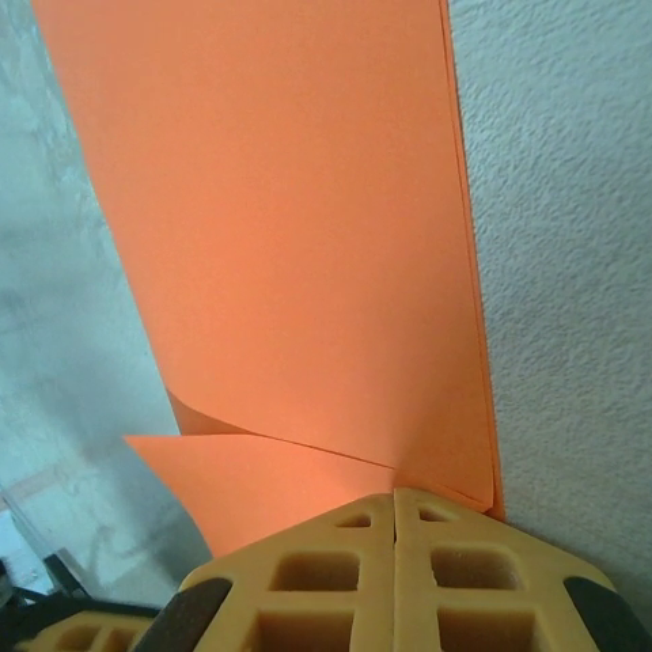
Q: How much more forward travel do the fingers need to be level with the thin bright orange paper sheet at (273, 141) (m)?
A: 0.019 meters
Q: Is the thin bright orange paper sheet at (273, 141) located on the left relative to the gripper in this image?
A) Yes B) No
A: A
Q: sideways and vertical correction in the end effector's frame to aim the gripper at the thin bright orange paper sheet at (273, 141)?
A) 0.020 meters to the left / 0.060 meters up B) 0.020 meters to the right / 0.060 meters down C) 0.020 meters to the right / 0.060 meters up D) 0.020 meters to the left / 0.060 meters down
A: A
